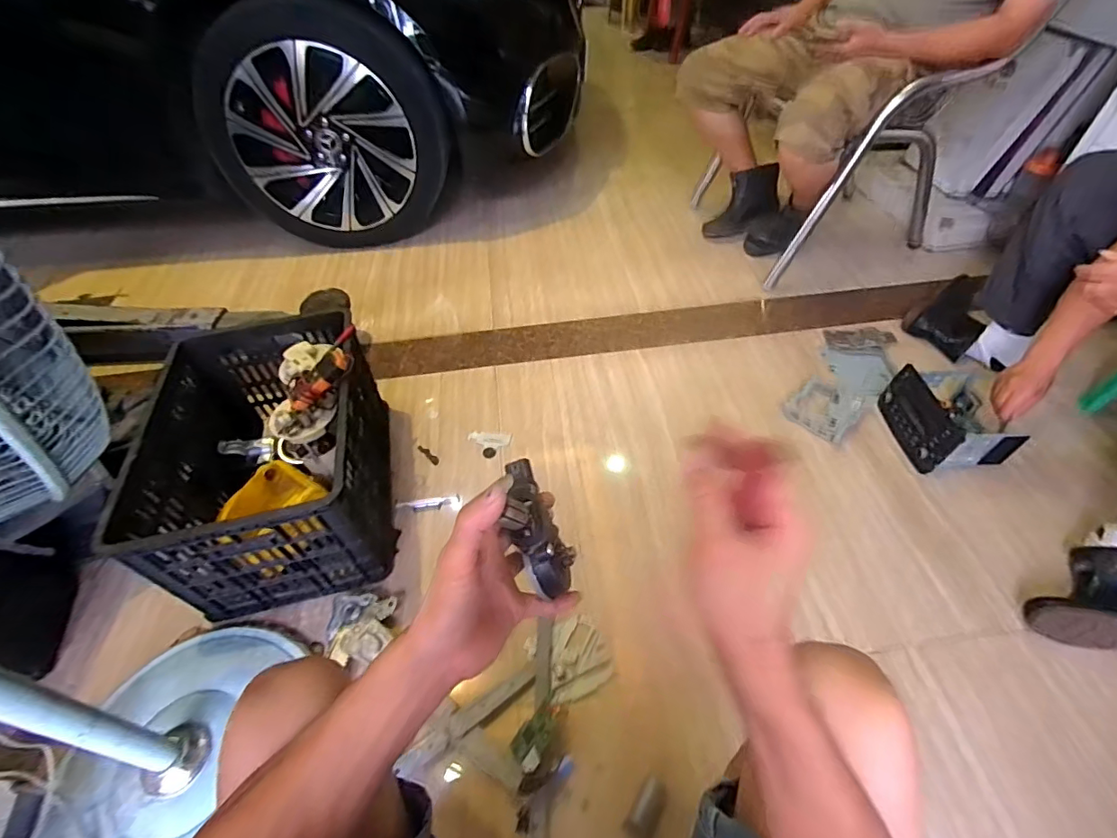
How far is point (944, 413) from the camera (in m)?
1.029
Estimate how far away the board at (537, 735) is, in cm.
75.4
